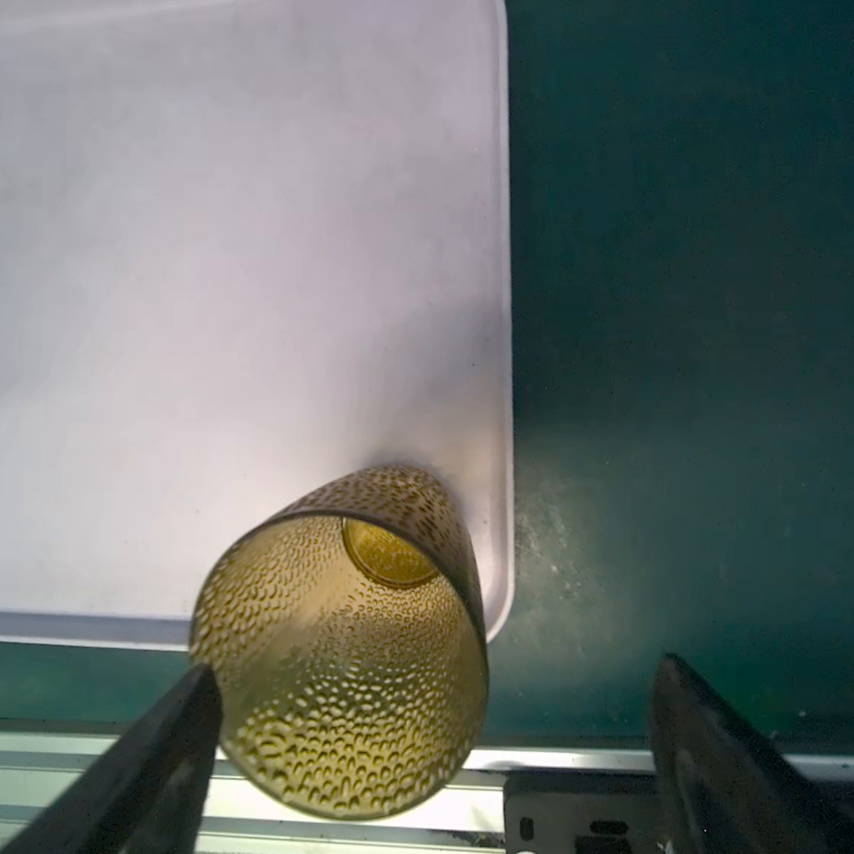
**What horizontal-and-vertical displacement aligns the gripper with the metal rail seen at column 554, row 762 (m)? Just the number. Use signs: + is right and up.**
+0.060, -0.146

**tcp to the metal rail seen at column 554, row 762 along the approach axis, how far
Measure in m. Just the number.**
0.067

